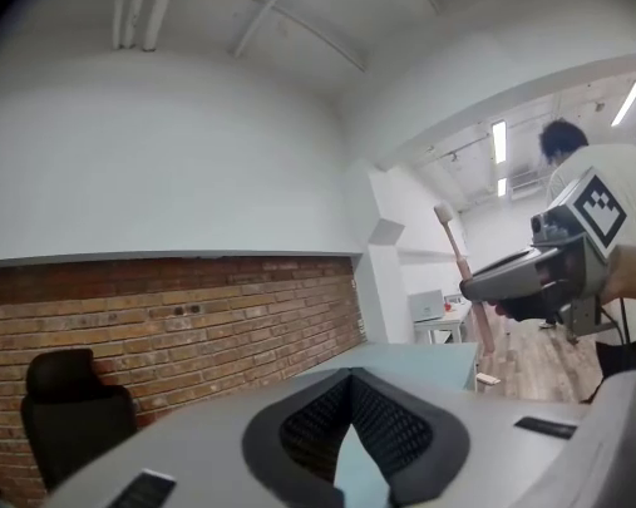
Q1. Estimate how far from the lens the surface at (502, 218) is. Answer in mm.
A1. 3458 mm.

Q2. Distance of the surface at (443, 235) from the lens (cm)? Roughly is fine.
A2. 296 cm.

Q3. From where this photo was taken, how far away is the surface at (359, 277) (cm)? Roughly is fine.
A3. 136 cm.

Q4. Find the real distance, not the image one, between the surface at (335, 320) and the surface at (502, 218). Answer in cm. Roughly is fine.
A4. 516 cm.

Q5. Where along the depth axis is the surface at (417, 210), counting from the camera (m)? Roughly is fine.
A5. 2.38 m.

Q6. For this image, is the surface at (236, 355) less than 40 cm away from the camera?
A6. No.

